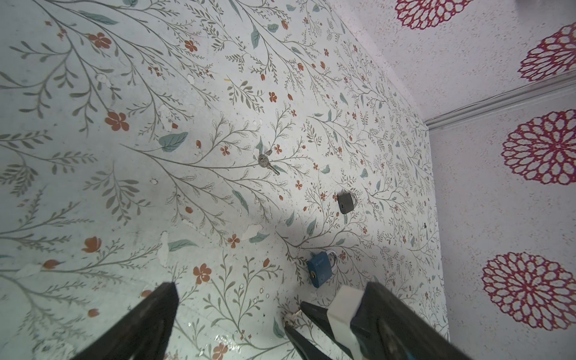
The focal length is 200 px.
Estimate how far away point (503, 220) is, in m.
0.593
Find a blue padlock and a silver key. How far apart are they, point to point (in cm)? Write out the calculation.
Blue padlock: at (321, 269), depth ≈ 29.8 cm
Silver key: at (262, 159), depth ≈ 28.5 cm
Offset in the image plane ≈ 17.4 cm
Depth offset = 29.8 − 28.5 = 1.3 cm
Straight-line distance = √(offset in the image plane² + depth offset²) = √(17.4² + 1.3²) = 17.4 cm
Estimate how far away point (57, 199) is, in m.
0.160
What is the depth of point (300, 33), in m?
0.392
